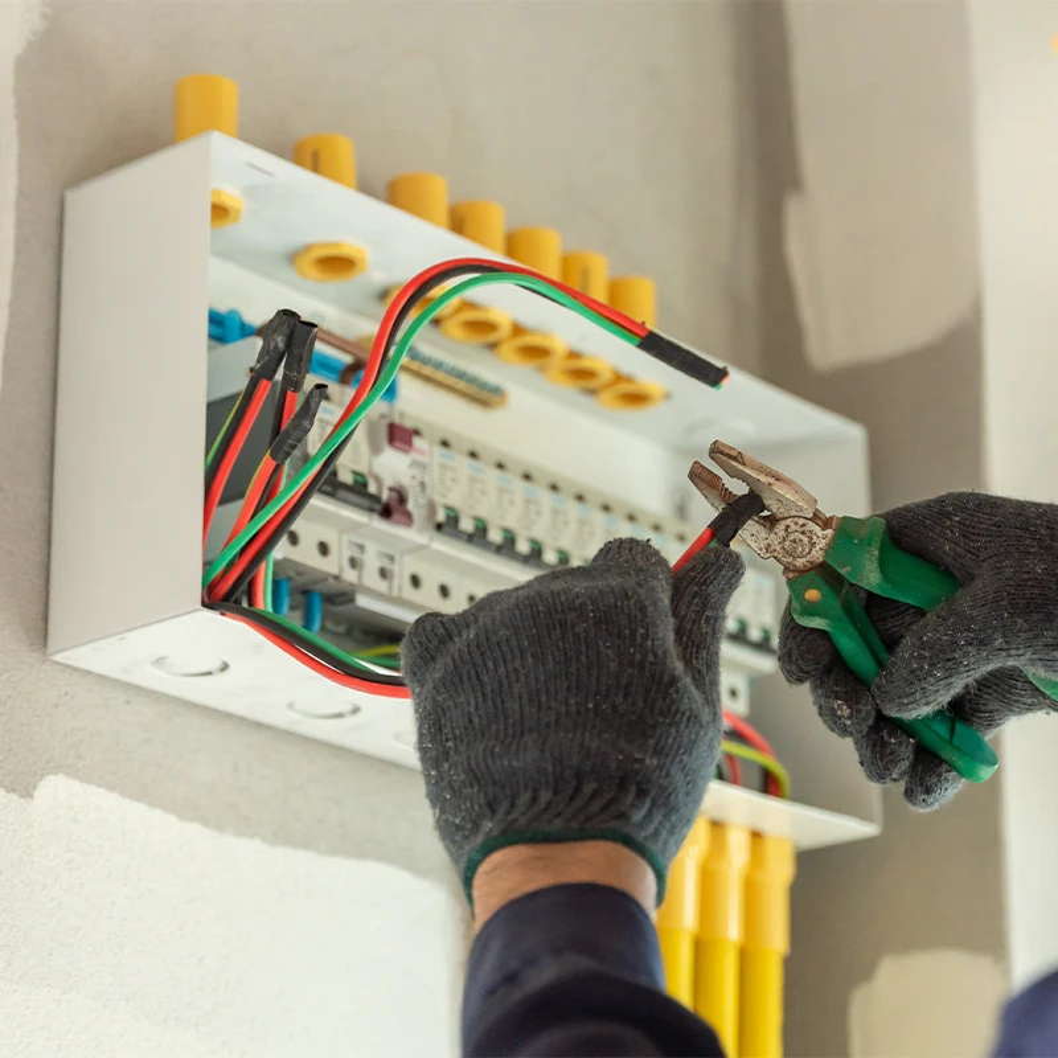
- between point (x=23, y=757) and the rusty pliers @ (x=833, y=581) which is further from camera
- Point (x=23, y=757).
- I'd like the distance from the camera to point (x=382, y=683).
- About 1102 mm.
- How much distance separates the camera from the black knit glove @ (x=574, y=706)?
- About 875 mm.
